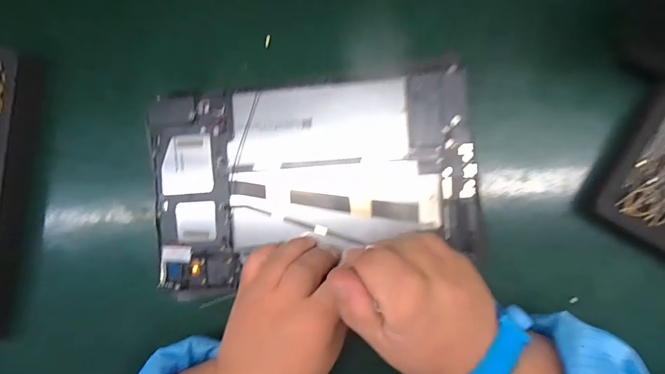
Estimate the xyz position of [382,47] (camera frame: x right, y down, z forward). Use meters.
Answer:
(0.073, -0.198, 0.522)

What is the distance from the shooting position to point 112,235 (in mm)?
333

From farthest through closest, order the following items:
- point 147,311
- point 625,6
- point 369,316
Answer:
point 147,311 → point 625,6 → point 369,316

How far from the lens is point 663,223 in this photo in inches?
9.19

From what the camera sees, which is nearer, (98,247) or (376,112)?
(376,112)

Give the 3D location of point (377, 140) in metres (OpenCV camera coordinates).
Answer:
(0.033, -0.034, 0.265)

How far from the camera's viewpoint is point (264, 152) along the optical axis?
0.924 feet

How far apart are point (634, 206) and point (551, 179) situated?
0.057 metres

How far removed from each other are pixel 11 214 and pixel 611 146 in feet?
1.598

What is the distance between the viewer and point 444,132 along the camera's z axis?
25.4cm

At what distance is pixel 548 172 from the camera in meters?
0.262

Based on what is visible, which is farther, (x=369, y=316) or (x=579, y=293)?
(x=579, y=293)

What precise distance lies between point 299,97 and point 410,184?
0.344ft

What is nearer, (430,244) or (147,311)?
(430,244)

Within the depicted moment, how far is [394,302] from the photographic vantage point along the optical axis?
165 mm

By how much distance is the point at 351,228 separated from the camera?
0.267 meters

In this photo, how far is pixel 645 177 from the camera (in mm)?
238

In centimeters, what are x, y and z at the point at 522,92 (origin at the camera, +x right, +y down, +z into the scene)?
(14.7, -7.3, 26.9)

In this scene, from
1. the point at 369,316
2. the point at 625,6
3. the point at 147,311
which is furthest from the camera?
the point at 147,311

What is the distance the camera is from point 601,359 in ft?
0.606

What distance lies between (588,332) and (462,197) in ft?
0.364

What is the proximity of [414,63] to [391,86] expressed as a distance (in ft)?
0.083

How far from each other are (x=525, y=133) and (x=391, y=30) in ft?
1.017
